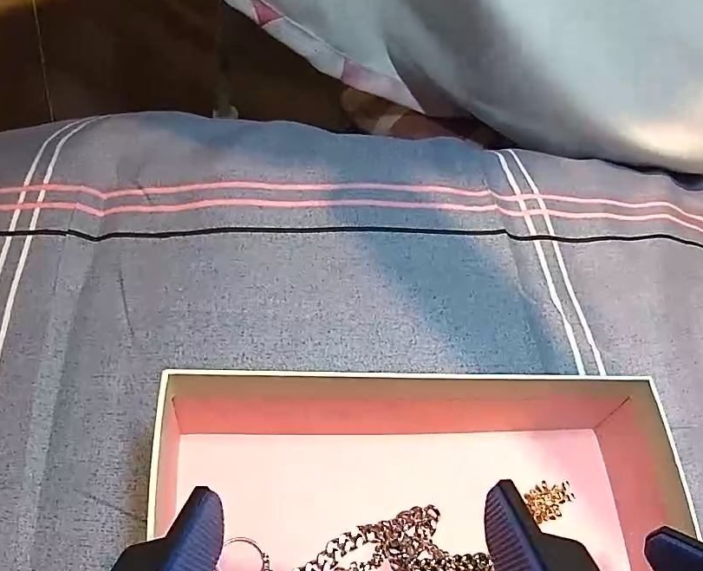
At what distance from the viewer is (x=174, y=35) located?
876 millimetres

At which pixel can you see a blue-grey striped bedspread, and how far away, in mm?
(268, 275), 267 mm

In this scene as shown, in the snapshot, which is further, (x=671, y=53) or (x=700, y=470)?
(x=671, y=53)

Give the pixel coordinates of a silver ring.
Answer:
[240,561]

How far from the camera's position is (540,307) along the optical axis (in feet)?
0.935

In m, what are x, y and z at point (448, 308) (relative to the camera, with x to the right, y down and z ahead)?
(0.050, 0.012, 0.269)

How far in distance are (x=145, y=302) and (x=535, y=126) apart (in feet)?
1.073

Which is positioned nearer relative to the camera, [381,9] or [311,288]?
[311,288]

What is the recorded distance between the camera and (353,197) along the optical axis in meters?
0.309

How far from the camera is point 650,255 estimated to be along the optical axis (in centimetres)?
32.0

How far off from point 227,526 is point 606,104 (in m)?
0.383

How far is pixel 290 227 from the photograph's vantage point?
0.289 metres

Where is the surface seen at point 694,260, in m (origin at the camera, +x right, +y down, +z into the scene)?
(0.247, -0.026, 0.328)

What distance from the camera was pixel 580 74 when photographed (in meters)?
0.351

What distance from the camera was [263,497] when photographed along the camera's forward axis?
19.2 centimetres

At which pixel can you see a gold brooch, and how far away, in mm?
[550, 497], 210 mm

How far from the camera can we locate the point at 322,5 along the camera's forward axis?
380mm

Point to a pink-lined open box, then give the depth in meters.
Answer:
(407, 383), 0.186 meters

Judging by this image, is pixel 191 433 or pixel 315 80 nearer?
pixel 191 433

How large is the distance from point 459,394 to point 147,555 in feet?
0.457

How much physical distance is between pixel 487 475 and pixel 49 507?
0.187 metres
